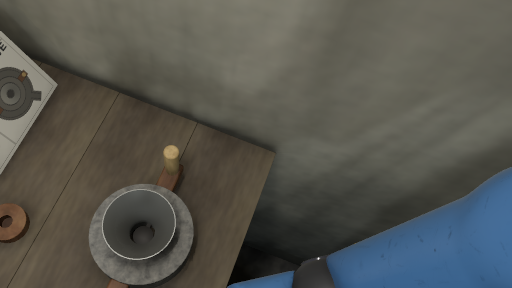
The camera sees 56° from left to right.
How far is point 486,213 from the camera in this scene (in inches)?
13.00

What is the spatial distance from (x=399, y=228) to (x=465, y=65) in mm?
268

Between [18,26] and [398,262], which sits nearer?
[398,262]

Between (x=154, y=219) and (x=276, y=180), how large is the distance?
14.67 inches

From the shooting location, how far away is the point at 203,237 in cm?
85.9

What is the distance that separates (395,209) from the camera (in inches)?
39.71

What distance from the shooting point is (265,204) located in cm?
125.9

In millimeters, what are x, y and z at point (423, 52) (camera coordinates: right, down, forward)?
(206, -112, 588)

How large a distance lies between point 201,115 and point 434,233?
0.634m

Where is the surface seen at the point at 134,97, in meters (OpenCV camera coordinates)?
(-0.247, -0.095, 0.975)

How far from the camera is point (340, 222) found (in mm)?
1184

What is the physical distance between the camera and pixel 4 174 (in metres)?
0.855

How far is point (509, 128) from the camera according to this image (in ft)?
2.153

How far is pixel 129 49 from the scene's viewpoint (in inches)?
32.28

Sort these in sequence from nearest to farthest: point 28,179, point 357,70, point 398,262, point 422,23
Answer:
1. point 398,262
2. point 422,23
3. point 357,70
4. point 28,179

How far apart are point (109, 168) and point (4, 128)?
0.192 m

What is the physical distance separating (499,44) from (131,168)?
638 mm

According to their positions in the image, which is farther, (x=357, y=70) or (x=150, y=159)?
(x=150, y=159)

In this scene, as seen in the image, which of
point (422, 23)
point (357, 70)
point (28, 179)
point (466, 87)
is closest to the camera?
point (422, 23)

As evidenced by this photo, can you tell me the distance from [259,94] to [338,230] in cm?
57.3

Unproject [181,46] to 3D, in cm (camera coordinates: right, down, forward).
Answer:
(-11.8, -15.4, 75.8)

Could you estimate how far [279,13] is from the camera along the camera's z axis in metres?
0.616

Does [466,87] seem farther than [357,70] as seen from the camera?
No
